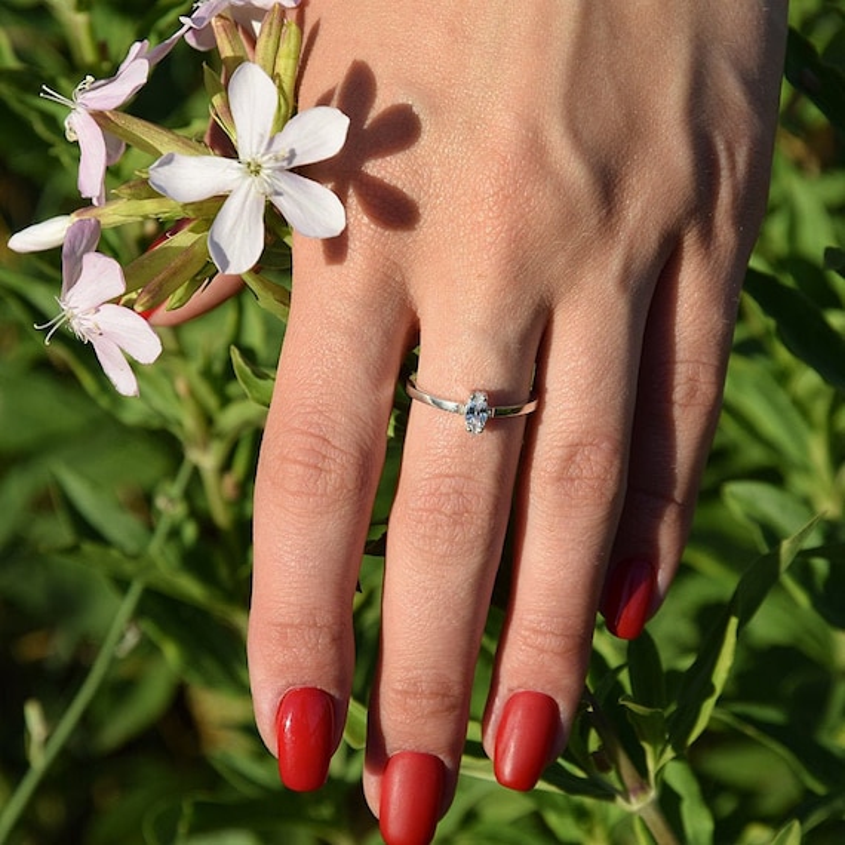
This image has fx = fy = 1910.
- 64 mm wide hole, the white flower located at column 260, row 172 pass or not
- yes
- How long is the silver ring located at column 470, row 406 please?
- I'd guess 19 mm.
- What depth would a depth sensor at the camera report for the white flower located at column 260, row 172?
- About 281 mm.
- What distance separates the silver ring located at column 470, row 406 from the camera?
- It's 287 mm away.
